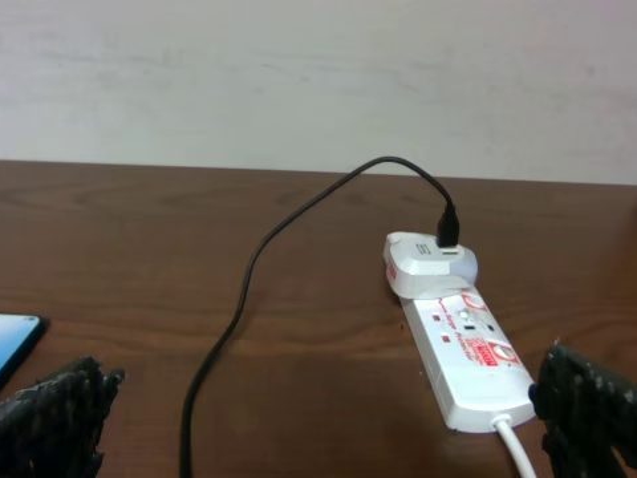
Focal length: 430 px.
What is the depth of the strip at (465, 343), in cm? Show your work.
Physical size ~ 16.6 cm
Edges: (421, 234), (507, 446)
Size in pixels = sqrt((507 - 421)**2 + (446 - 234)**2) = 229 px
Distance = focal length * physical size / size in pixels = 430 * 16.6 / 229 = 31.2 cm
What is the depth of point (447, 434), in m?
0.272
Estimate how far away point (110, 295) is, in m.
0.368
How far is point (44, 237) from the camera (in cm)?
43.8
